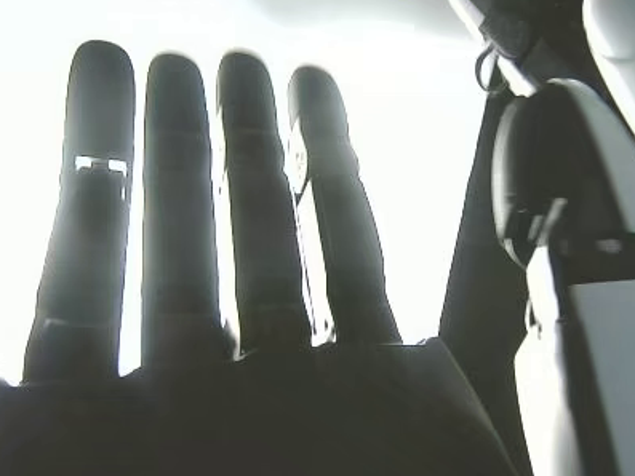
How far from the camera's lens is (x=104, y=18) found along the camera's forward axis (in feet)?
1.119

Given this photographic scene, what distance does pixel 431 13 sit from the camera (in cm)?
46.7

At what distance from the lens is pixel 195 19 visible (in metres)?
0.369

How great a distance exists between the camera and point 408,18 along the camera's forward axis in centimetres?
45.6

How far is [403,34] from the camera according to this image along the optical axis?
0.457 m

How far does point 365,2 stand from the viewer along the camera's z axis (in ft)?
1.406

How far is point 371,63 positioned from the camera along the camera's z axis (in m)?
0.451
